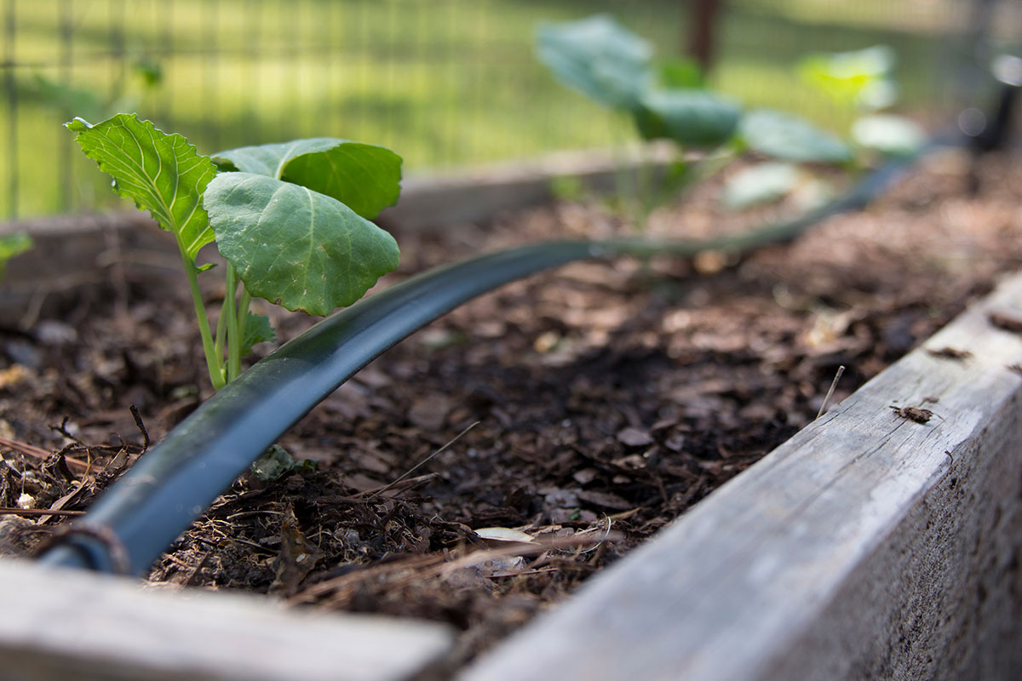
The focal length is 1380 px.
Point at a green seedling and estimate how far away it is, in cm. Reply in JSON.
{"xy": [256, 220], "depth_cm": 39.1}
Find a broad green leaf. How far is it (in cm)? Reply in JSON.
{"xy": [296, 242], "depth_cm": 39.5}
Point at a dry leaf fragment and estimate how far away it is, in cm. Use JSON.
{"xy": [502, 534], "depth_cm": 42.5}
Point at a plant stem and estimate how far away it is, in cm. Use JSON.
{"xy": [203, 326], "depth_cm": 42.7}
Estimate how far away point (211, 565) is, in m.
0.389
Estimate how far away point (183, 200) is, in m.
0.419
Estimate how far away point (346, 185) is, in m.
0.448
